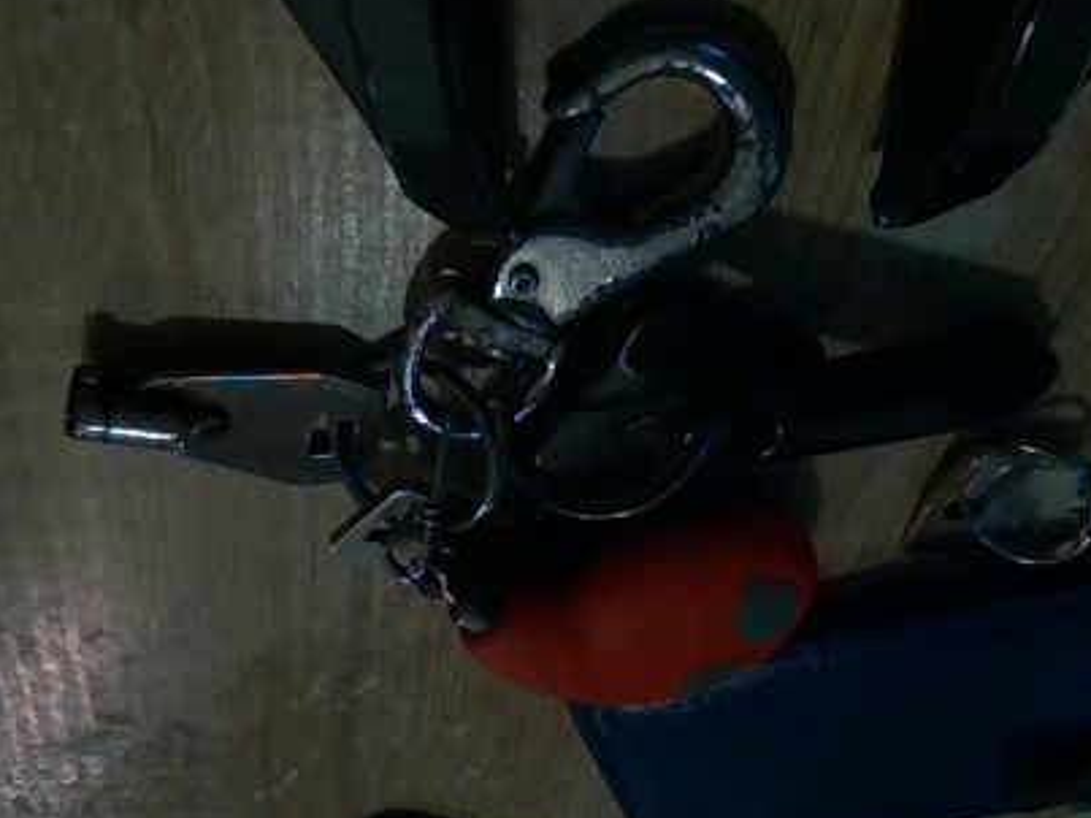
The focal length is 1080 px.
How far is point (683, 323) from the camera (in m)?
0.126
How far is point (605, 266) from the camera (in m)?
0.119
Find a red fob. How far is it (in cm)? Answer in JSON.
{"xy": [688, 602], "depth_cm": 14.2}
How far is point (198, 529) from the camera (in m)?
0.151
